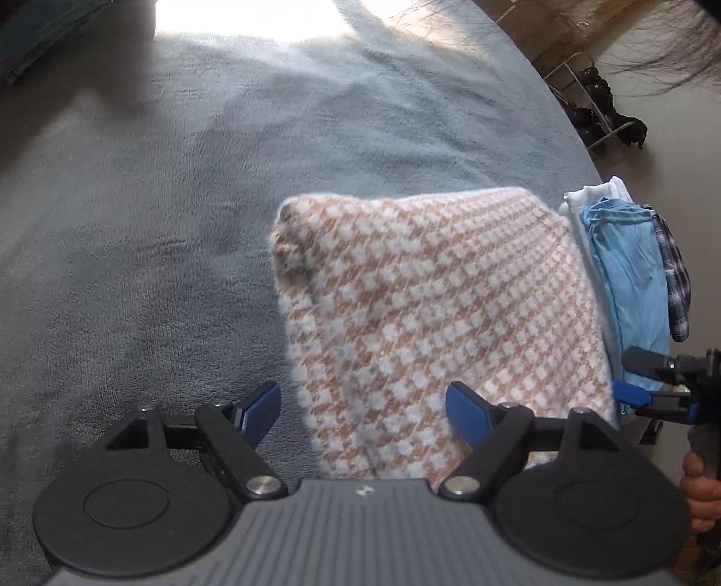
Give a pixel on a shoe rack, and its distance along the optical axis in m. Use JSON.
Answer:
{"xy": [595, 104], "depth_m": 1.116}

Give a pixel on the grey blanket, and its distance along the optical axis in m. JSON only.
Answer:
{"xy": [158, 235], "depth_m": 0.175}

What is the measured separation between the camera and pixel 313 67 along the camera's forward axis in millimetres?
274

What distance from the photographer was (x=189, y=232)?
187 millimetres

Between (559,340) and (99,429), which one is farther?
(559,340)

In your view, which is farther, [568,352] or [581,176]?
[581,176]

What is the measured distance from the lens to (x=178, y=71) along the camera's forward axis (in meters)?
0.201

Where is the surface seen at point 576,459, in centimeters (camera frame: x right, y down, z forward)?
(5.0, 3.5, 6.2)

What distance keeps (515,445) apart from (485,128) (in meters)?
0.434

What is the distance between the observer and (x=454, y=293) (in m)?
0.169

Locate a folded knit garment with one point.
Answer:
(433,316)

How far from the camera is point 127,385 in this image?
0.149 m

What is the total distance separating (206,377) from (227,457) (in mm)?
117

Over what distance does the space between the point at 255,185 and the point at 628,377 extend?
477 mm

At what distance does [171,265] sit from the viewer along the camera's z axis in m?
0.178

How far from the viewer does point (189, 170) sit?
7.60 inches

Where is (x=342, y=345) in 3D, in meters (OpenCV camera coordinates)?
(-0.010, 0.015, 0.148)

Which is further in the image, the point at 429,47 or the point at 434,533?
the point at 429,47

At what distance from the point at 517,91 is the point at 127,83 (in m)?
0.641

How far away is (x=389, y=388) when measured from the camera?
0.145 metres
